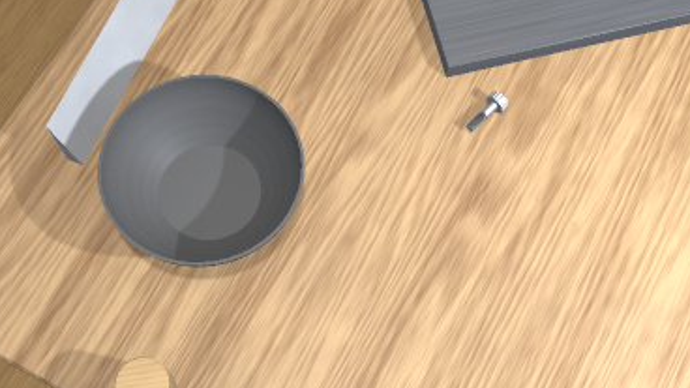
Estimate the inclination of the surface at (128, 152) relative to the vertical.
33°.

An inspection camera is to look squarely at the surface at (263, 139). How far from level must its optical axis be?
40°.

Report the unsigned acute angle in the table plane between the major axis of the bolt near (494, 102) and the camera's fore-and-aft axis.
44°.

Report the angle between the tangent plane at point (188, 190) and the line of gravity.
90°.

